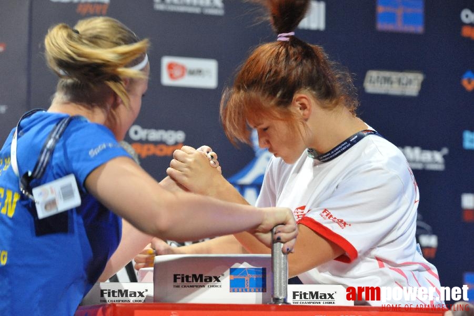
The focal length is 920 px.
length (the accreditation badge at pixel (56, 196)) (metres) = 0.08
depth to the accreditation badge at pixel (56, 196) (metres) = 1.62
